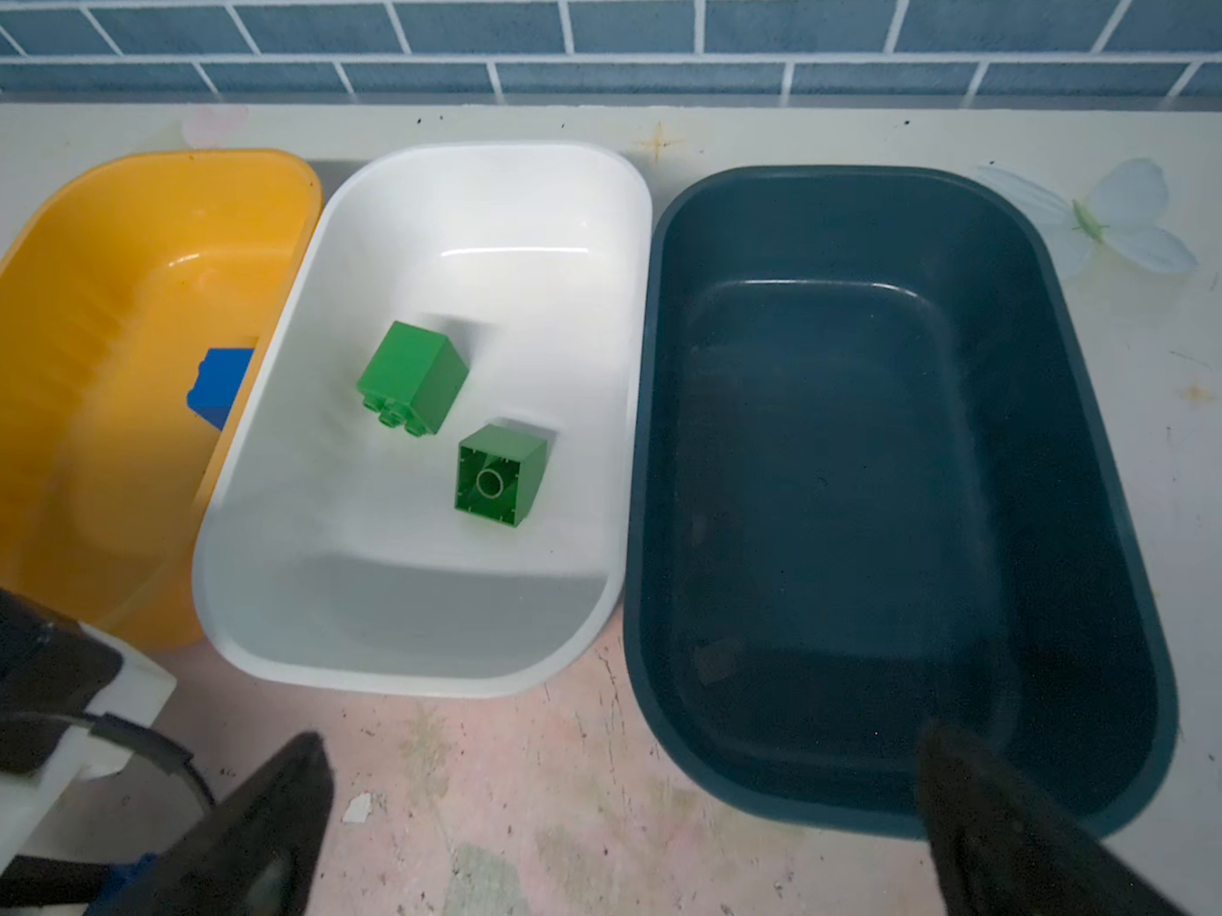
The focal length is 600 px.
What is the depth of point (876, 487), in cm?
27.2
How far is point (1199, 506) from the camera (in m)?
0.262
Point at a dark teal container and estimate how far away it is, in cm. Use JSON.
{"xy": [855, 505], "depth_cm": 27.0}
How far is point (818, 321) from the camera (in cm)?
31.4
